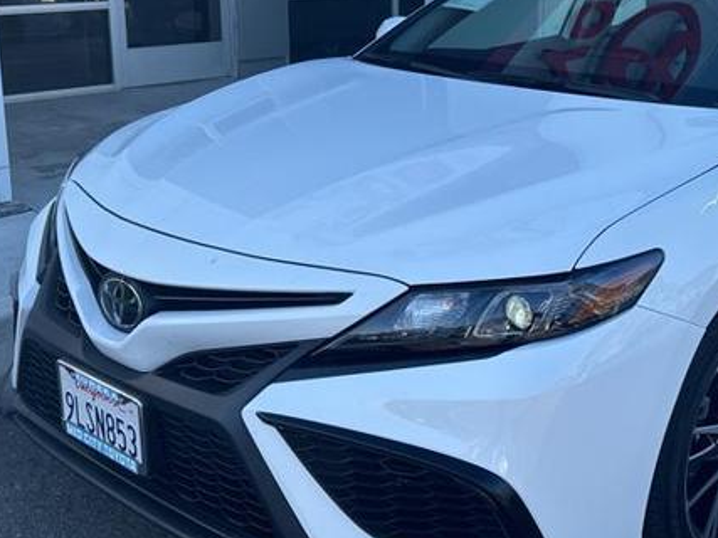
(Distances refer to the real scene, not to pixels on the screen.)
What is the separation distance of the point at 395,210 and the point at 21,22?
616 centimetres

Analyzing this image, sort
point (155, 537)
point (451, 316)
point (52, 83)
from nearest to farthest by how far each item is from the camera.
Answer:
point (451, 316), point (155, 537), point (52, 83)

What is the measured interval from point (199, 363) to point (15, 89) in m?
6.08

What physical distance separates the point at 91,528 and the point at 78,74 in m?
5.57

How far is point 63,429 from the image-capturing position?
2710 millimetres

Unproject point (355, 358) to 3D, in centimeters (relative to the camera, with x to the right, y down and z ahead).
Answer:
(0, 17, 218)

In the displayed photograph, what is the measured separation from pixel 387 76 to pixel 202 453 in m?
1.60

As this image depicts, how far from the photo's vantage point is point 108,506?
327 centimetres

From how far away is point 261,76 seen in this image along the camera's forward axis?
12.4 ft

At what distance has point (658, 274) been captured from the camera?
2.28 m

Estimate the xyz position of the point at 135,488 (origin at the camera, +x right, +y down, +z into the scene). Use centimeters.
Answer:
(-48, 48, 253)

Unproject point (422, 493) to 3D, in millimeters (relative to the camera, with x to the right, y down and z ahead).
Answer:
(127, 431, 2177)

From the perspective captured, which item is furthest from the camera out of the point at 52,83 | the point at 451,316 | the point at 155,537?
the point at 52,83

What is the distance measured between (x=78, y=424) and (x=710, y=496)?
150 cm

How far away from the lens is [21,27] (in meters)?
7.82

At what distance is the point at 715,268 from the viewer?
2377 mm

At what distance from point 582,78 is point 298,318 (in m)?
1.45

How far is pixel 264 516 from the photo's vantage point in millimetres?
2273

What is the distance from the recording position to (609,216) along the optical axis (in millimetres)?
2309

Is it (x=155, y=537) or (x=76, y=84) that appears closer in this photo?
(x=155, y=537)

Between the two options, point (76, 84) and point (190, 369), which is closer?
point (190, 369)

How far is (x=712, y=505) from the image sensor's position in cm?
266
